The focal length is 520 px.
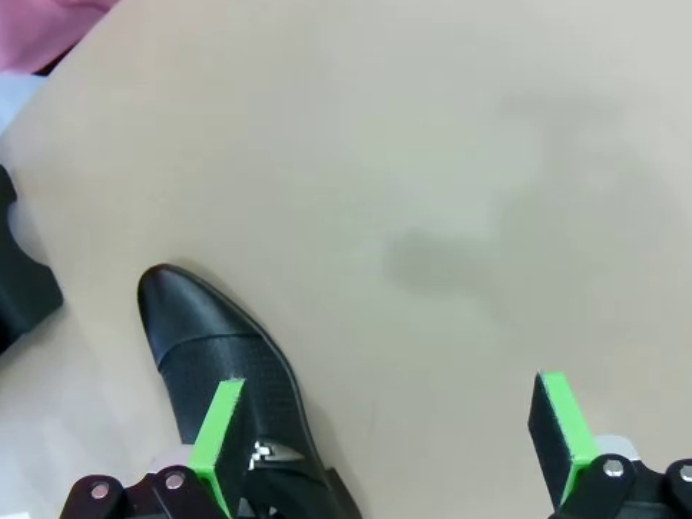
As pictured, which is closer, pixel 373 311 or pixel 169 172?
pixel 373 311

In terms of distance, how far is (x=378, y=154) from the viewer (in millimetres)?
356

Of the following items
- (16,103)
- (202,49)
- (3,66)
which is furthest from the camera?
(16,103)

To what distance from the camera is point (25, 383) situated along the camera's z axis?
480mm

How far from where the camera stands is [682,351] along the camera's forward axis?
315 mm

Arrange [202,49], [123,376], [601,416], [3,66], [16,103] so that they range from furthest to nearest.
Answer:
[16,103] > [3,66] > [123,376] > [202,49] > [601,416]

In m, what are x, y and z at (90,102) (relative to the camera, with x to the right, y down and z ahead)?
(-0.232, -0.138, 0.417)

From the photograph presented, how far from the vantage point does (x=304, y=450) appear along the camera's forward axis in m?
0.327

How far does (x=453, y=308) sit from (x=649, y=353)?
0.148m

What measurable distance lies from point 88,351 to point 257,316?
18.8cm

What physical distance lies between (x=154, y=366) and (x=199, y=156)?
0.183m

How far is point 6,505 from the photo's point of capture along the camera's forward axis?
529 mm

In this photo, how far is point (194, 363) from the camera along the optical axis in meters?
0.360

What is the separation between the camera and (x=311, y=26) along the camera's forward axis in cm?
35.8

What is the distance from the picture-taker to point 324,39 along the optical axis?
0.357m

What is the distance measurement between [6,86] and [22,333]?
1.794m

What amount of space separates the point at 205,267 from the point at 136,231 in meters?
0.073

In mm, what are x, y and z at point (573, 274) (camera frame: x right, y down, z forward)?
(154, 11, 331)

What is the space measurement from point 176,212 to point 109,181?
7.8 cm

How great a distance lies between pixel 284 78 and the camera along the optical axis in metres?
0.368

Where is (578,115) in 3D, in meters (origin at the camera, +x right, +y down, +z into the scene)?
(0.156, -0.097, 0.318)

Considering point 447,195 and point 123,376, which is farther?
point 123,376

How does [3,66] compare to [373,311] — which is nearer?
[373,311]
